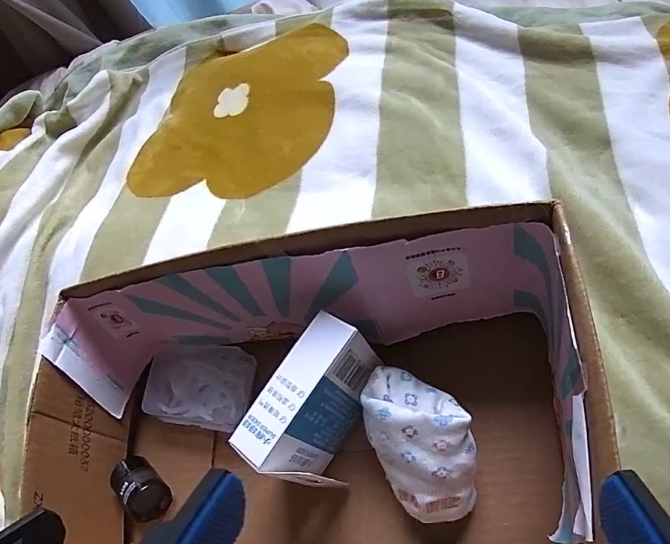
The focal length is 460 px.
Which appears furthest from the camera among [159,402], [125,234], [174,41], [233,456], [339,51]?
[174,41]

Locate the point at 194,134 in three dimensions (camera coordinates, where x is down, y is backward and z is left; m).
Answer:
(-0.151, -0.469, 0.155)

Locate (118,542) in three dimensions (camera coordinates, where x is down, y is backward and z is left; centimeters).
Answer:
(17.9, -26.0, 16.4)

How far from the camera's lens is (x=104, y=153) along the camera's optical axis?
1.752 ft

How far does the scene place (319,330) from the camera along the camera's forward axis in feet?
0.762

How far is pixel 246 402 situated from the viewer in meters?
0.288

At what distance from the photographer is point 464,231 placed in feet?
0.664

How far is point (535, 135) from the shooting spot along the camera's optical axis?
353 millimetres

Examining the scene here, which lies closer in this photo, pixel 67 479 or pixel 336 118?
pixel 67 479

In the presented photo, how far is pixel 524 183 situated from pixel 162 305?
26.7 centimetres

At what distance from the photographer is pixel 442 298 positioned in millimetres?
245

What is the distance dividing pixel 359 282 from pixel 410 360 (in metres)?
0.068

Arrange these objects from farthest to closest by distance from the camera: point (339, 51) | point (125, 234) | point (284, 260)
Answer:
point (339, 51) > point (125, 234) > point (284, 260)

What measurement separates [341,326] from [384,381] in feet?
0.119

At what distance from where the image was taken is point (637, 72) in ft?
1.145

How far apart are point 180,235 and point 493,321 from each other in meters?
0.273

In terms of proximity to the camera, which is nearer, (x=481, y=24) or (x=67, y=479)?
(x=67, y=479)

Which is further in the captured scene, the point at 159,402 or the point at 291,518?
the point at 159,402

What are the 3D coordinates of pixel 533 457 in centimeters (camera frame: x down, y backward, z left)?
(9.9, -21.5, -10.5)

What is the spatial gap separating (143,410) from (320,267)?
0.607 ft

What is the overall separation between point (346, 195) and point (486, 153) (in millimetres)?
116

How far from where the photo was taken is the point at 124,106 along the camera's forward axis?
22.89 inches

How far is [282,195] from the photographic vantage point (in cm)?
38.5
